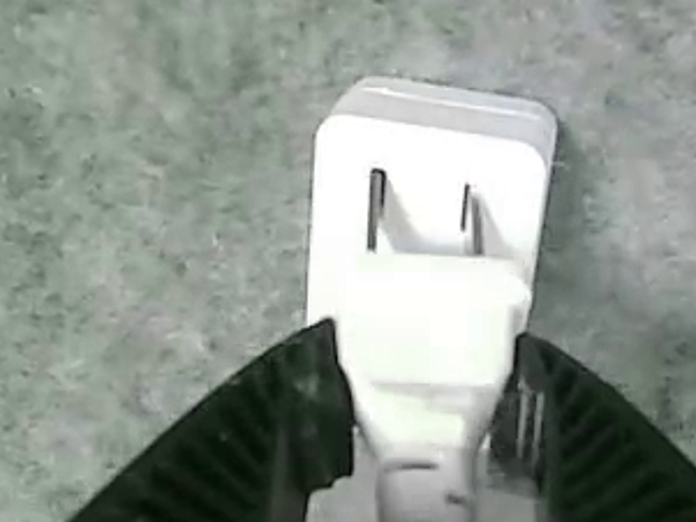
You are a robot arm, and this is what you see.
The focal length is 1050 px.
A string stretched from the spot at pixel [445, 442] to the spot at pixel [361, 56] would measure 0.055 metres.
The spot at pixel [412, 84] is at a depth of 0.147 metres.
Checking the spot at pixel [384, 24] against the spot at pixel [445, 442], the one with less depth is the spot at pixel [445, 442].
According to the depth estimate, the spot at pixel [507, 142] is 0.140 metres from the camera.
